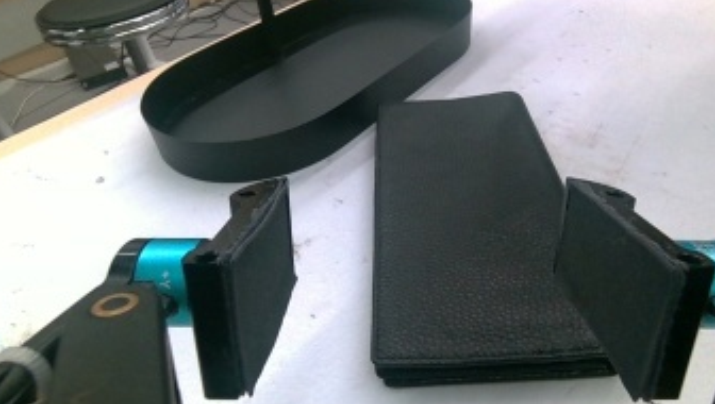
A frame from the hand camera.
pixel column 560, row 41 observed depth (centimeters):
38
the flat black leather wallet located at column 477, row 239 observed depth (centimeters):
21
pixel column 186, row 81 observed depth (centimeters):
37
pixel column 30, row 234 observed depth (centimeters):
28
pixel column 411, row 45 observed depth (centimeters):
40
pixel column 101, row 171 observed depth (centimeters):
32
